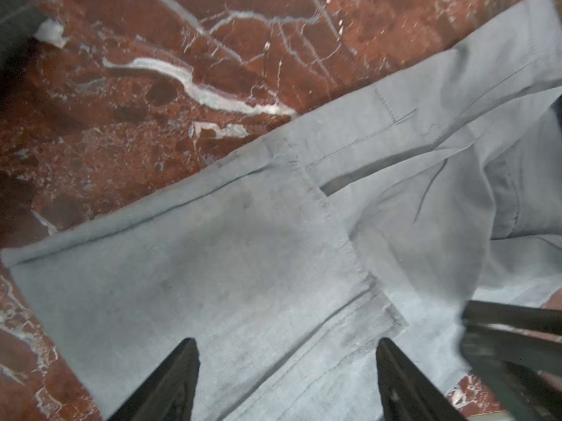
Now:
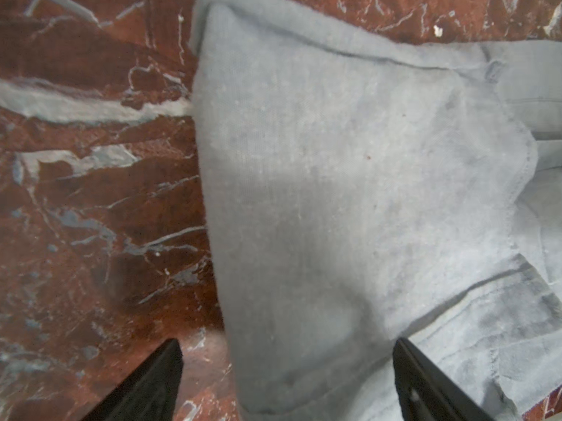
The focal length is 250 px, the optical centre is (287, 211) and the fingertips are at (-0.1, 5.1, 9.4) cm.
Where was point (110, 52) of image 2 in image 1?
[244, 76]
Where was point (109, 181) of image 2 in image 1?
[232, 144]
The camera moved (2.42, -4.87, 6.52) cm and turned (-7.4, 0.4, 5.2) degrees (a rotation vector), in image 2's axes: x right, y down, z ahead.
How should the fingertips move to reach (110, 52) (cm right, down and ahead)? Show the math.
Same point in image 1: (244, 76)
Lens distortion: small
Without the rotation = (244, 76) rotated by (7.4, -0.4, -5.2) degrees = (224, 36)
Parallax in x = 224 - 110 = 114 px
Pixels from centre = 224 - 287 = -63 px
Depth = (focal length * move right - pixels from centre * move ahead) / parallax = (250 * 2.42 - (-63) * 6.52) / 114 = (605 - (-410.76)) / 114 = 1015.76 / 114 = 8.9 cm
Right of the camera ~ -6.4 cm
Down from the camera ~ -5.4 cm
From the fingertips = (right, down, depth) - fingertips = (-6.4, -5.4, 8.9) - (-0.1, 5.1, 9.4) = (-6.3, -10.5, -0.5) cm
If I closed now, would that point be between the fingertips? no
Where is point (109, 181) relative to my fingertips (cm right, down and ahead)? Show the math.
Same point in image 1: (232, 144)
Lens distortion: small
Without the rotation = (232, 144) rotated by (7.4, -0.4, -5.2) degrees = (220, 114)
Parallax in x = 220 - 109 = 111 px
Pixels from centre = 220 - 287 = -67 px
Depth = (focal length * move right - pixels from centre * move ahead) / parallax = (250 * 2.42 - (-67) * 6.52) / 111 = (605 - (-436.84)) / 111 = 1041.84 / 111 = 9.4 cm
Right of the camera = (x - centre x) * depth / focal length = (109 - 287) * 9.4 / 250 = -6.7 cm
Down from the camera = (y - centre y) * depth / focal length = (181 - 211) * 9.4 / 250 = -1.1 cm
From the fingertips = (right, down, depth) - fingertips = (-6.7, -1.1, 9.4) - (-0.1, 5.1, 9.4) = (-6.6, -6.2, 0.0) cm
If I closed now, would that point be between the fingertips? no
